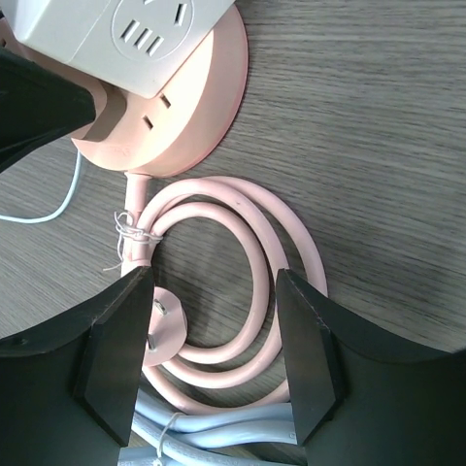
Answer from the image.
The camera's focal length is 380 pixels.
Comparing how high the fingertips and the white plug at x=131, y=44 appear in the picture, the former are lower.
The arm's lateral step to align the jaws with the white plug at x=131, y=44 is 2.8 cm to the left.
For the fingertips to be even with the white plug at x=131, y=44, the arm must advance 5.3 cm.
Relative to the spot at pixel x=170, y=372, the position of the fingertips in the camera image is higher.
